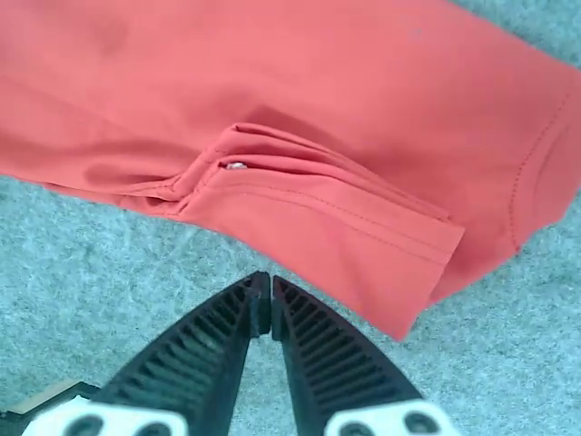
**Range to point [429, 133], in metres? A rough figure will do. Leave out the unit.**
0.17

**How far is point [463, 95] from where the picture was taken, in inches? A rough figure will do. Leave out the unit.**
7

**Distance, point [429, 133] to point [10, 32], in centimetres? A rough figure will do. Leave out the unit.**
18

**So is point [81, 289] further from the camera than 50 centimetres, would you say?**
no

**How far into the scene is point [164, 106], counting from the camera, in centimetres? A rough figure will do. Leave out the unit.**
17

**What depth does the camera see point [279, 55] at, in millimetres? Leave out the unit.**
170

